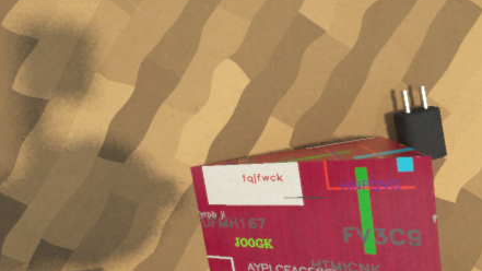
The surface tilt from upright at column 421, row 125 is 90°.
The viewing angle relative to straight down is 7°.
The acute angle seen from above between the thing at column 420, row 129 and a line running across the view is 76°.
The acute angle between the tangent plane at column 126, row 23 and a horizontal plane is 0°.
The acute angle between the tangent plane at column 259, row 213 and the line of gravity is 59°.
